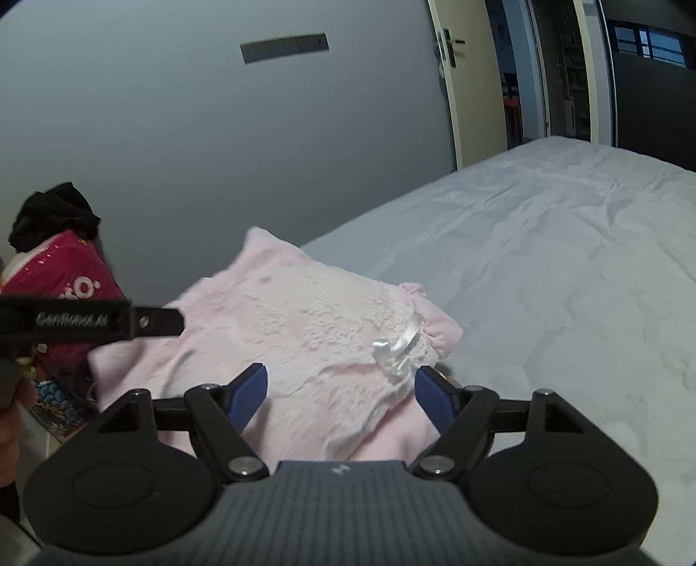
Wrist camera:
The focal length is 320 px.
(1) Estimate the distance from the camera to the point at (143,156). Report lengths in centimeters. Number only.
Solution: 93
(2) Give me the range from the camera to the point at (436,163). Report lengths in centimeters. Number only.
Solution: 178
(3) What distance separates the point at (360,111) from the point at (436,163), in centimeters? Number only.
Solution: 62
